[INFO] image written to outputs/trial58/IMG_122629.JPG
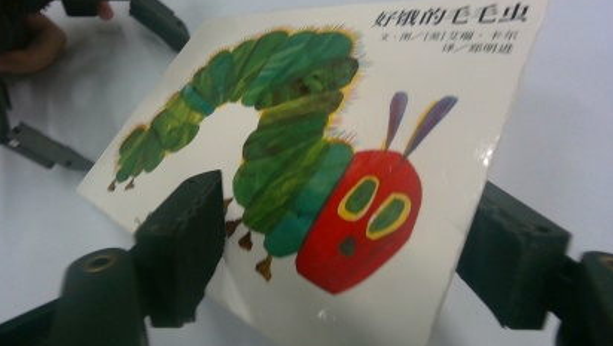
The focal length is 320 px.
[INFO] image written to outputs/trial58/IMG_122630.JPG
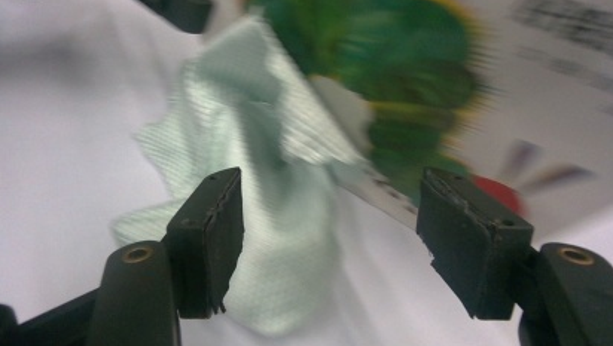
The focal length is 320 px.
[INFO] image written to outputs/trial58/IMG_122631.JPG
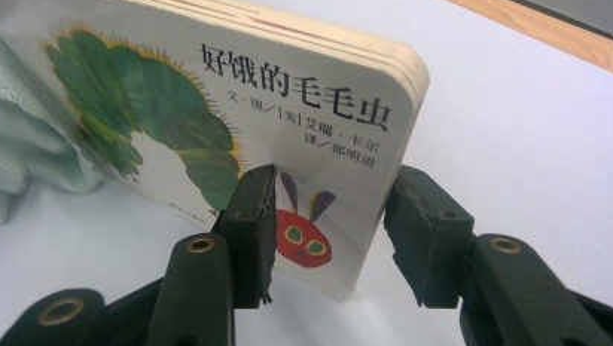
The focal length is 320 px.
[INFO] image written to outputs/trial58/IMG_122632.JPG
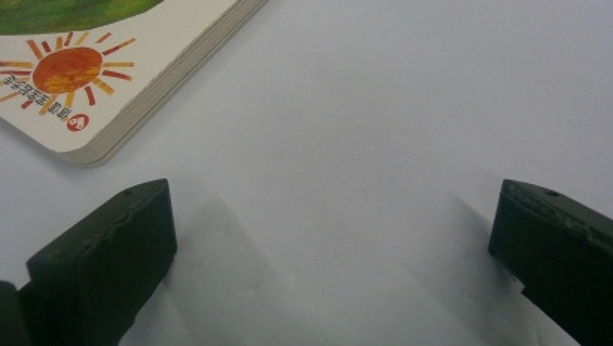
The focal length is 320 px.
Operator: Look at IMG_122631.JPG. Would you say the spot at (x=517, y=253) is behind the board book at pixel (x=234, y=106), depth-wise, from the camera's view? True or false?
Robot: False.
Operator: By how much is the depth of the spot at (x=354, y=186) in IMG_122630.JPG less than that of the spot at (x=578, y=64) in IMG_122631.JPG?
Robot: 9.8 cm.
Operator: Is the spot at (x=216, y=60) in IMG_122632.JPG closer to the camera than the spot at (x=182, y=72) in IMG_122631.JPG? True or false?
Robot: False.
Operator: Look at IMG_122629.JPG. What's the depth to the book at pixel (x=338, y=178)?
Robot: Roughly 8.8 cm.
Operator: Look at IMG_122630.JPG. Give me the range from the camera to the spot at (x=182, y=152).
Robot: Roughly 18.5 cm.
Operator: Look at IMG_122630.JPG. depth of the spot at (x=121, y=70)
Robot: Roughly 22.3 cm.
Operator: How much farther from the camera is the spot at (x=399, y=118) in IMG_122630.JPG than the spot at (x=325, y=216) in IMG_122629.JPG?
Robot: 3.4 cm.
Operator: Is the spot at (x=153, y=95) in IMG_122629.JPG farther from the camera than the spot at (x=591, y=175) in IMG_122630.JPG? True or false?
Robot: True.
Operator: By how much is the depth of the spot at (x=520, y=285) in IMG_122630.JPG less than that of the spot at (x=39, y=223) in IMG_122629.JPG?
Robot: 11.4 cm.
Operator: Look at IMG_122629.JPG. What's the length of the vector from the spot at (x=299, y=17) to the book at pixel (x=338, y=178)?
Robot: Roughly 9.7 cm.
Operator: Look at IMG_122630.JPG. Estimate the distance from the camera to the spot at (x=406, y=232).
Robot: Roughly 17.0 cm.
